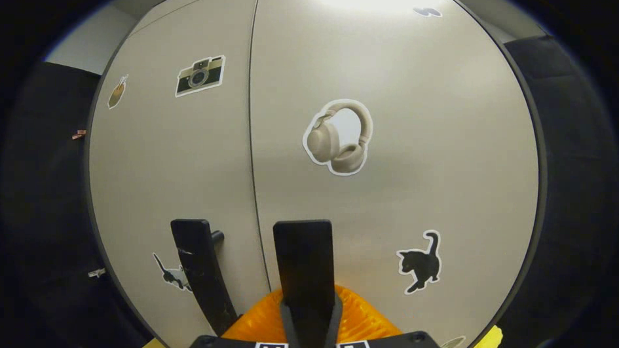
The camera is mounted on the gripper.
estimated depth of the spot at (340, 118): 124 millimeters.
estimated depth of the spot at (287, 137): 127 millimeters.
estimated depth of the spot at (190, 332): 147 millimeters.
estimated depth of the spot at (346, 342): 57 millimeters.
estimated depth of the spot at (215, 314): 104 millimeters.
estimated depth of the spot at (145, 97): 143 millimeters.
depth of the spot at (453, 166): 117 millimeters.
